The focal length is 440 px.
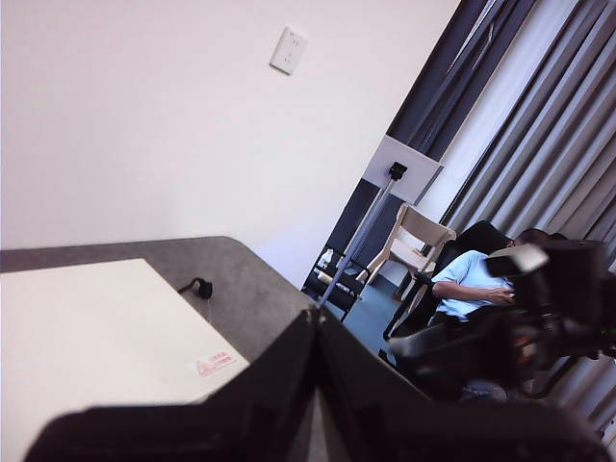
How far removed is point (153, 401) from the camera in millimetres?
368

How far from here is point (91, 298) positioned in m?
0.443

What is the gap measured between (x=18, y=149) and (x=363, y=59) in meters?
0.888

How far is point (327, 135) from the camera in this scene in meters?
1.323

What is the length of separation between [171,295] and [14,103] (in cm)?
36.3

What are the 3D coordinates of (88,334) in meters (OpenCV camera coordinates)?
(-0.206, 0.093, 0.399)

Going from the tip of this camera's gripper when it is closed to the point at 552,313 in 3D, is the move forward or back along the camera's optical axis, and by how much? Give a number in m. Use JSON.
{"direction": "forward", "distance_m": 0.212}

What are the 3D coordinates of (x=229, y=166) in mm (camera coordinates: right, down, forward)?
(-207, -159, 1054)

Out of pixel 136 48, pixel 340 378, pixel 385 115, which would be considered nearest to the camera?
pixel 340 378

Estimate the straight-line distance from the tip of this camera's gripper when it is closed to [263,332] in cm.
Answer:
79.4

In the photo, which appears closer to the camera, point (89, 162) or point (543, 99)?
point (89, 162)

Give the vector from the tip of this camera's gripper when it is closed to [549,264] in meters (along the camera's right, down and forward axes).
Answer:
(0.178, -0.005, 0.213)

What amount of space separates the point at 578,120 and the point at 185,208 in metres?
2.915

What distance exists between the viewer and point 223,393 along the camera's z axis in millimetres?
83

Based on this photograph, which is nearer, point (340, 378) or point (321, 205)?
point (340, 378)

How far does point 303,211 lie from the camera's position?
151.3cm

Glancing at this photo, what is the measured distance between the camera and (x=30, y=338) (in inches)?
14.40

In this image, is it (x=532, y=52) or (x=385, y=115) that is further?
(x=532, y=52)

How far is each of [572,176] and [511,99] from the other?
2.236 feet

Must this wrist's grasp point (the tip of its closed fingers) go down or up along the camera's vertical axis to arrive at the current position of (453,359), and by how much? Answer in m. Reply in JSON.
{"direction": "down", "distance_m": 0.066}

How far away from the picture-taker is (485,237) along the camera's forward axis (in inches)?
91.83

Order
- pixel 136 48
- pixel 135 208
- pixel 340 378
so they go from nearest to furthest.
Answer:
1. pixel 340 378
2. pixel 136 48
3. pixel 135 208

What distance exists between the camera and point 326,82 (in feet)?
3.787

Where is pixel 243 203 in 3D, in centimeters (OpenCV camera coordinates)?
(-19.7, -7.8, 120.2)

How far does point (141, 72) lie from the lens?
0.722 metres

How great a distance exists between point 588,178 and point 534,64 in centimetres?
86.7

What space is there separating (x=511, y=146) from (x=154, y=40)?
300.9cm
